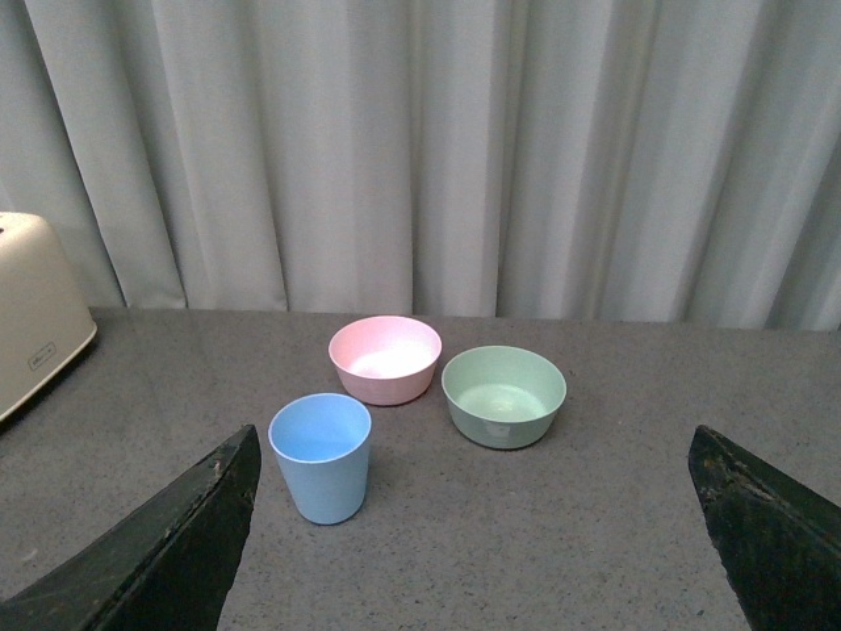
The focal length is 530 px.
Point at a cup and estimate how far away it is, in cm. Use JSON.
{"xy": [319, 434], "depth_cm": 44.3}
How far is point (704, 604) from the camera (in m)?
0.36
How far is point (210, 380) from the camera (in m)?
0.59
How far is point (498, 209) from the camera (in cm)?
63.6
